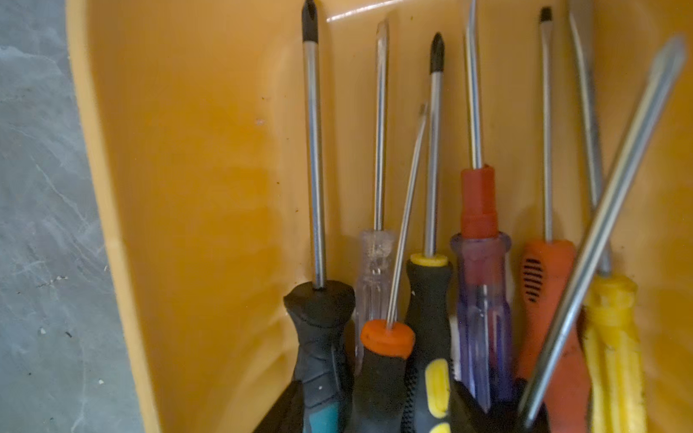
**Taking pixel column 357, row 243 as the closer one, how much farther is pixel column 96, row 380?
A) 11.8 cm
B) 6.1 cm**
B

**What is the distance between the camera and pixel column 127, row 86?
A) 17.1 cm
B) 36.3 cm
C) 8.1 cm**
C

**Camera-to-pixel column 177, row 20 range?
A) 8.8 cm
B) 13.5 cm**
A

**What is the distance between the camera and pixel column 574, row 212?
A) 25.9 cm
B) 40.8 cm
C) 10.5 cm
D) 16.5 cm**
C

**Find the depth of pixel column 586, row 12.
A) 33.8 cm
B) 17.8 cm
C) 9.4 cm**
C

